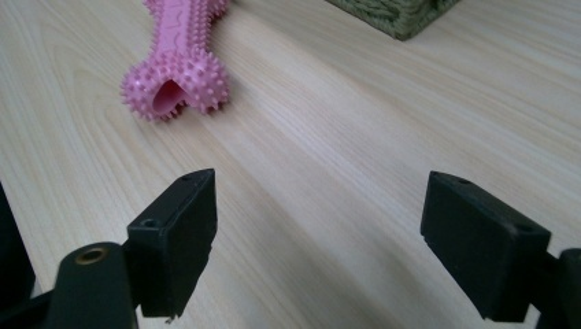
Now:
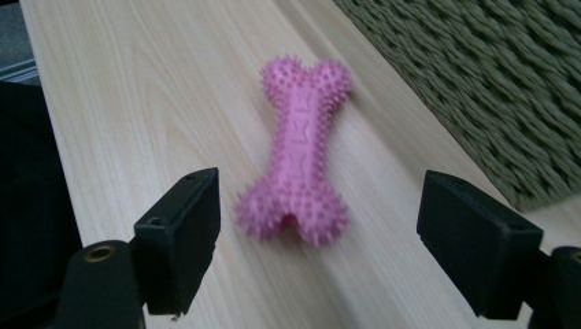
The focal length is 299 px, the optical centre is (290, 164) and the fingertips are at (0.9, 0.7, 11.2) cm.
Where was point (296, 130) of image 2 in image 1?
[170, 19]
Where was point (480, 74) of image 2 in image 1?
out of view
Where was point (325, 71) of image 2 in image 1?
out of view
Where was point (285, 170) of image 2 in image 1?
[161, 48]
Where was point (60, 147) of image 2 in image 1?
out of view
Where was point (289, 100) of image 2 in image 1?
[164, 3]
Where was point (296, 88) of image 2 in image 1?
out of view
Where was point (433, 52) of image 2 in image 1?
out of view
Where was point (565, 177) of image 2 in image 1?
out of view
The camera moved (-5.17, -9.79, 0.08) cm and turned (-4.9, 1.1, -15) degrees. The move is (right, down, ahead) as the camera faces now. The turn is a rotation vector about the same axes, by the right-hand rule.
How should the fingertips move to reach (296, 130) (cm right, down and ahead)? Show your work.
In image 1: (170, 19)
Lens distortion: small
Corrected for the turn = (170, 19) rotated by (4.9, -1.1, 15) degrees = (205, -44)
Shift in y = -44 - 130 = -174 px
Pixels from centre = -44 - 164 = -208 px
Depth = (focal length * move down - pixels from centre * move ahead) / shift = (299 * (-9.79) - (-208) * 0.08) / (-174) = (-2927.21 - (-16.64)) / (-174) = -2910.57 / (-174) = 16.7 cm
Right of the camera = (x - centre x) * depth / focal length = (296 - 290) * 16.7 / 299 = 0.3 cm
Down from the camera = (y - centre y) * depth / focal length = (130 - 164) * 16.7 / 299 = -1.9 cm
From the fingertips = (right, down, depth) - fingertips = (0.3, -1.9, 16.7) - (0.9, 0.7, 11.2) = (-0.6, -2.6, 5.5) cm
Would closing now pinch that exact spot? no
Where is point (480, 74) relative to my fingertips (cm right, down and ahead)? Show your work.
In image 1: out of view, so can't triangulate
Estimated depth ~ 16.1 cm
Right of the camera ~ 10.4 cm
Down from the camera ~ -4.9 cm
From the fingertips = (right, down, depth) - fingertips = (10.4, -4.9, 16.1) - (0.9, 0.7, 11.2) = (9.5, -5.6, 4.9) cm
Would closing now pinch that exact spot? no
